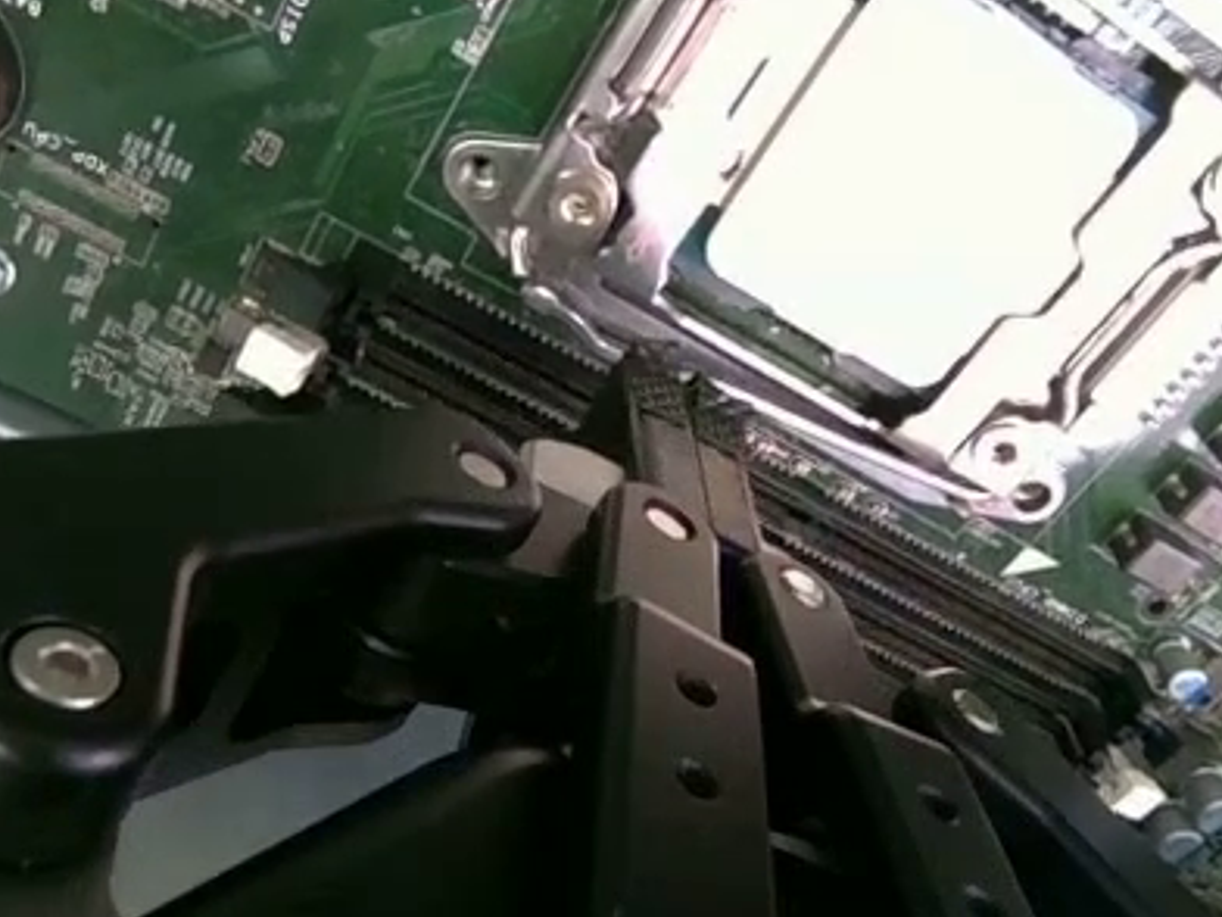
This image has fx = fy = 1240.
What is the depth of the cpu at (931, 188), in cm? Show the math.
Real span ≈ 4.3 cm
Edges: (828, 342), (1036, 34)
Span in pixels = √((1036 - 828)² + (342 - 34)²) = 372 px
Distance = focal length × real span / span in pixels = 1240 × 4.3 / 372 = 14.3 cm
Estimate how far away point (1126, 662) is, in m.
0.199
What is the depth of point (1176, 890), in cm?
10.3
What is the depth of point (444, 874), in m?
0.075
